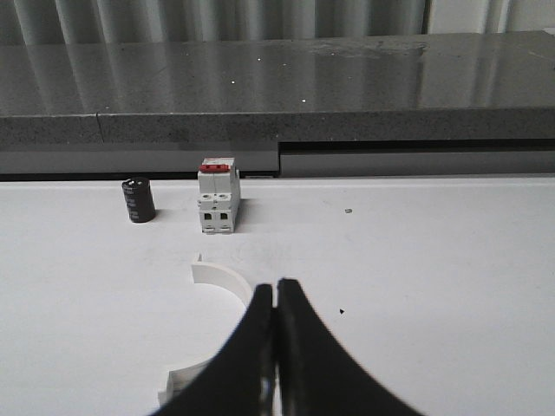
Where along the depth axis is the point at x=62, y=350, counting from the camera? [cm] 33.4
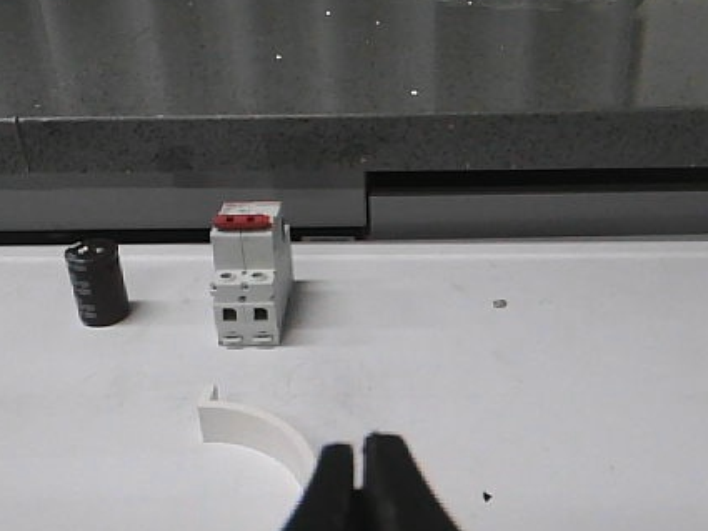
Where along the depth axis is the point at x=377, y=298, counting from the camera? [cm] 51.5
